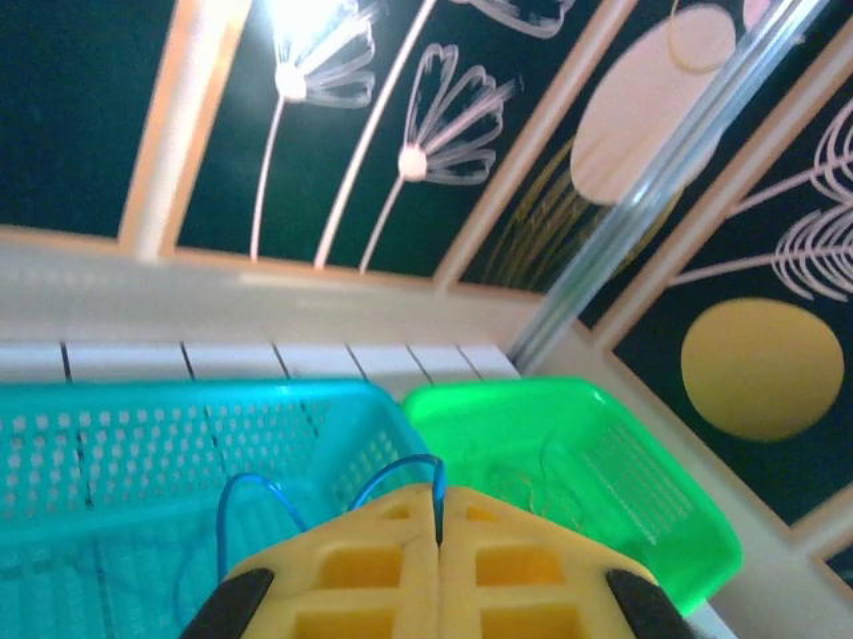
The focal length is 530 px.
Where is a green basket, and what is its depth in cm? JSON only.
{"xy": [552, 446], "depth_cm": 68.4}
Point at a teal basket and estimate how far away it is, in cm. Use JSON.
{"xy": [116, 469], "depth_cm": 34.7}
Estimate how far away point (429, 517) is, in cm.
7.8
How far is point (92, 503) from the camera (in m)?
0.350
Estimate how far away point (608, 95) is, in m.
0.593
